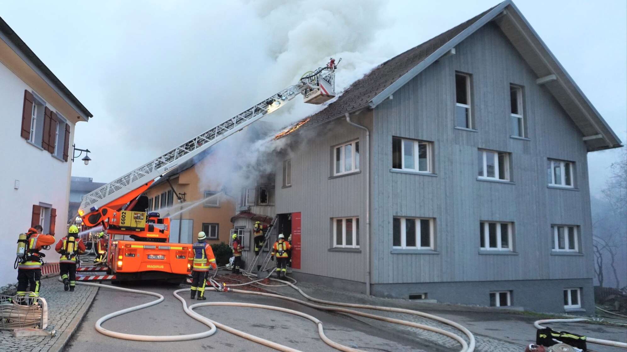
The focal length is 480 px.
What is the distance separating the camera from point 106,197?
13211mm

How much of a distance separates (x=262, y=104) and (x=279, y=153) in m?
3.10

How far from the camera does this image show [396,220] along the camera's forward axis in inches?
539

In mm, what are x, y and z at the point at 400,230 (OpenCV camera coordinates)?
(2472, 1554, 13680)

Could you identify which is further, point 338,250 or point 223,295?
point 338,250

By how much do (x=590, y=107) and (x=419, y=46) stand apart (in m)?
6.42

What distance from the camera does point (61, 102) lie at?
14078 mm

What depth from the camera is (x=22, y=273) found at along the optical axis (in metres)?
8.79

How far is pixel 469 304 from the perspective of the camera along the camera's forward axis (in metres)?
14.3

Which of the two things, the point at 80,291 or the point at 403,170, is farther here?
the point at 403,170

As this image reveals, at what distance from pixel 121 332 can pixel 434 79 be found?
11.4 meters

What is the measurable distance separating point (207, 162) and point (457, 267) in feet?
37.2

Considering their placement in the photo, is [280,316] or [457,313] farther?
[457,313]

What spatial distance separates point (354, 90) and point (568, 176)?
27.6 ft

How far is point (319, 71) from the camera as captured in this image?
1595 cm

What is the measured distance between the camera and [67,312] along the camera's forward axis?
812 cm

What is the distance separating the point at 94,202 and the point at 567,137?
15.9 m

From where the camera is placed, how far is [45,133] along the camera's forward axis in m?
13.2

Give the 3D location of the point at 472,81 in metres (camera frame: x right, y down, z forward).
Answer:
(5.14, -3.04, 15.58)

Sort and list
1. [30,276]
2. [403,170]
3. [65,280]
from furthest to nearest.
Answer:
[403,170], [65,280], [30,276]

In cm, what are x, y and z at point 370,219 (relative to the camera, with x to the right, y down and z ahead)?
(155, 119, 1315)

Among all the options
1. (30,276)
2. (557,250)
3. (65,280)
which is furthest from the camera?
(557,250)

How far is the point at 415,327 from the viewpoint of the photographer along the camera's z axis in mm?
9430
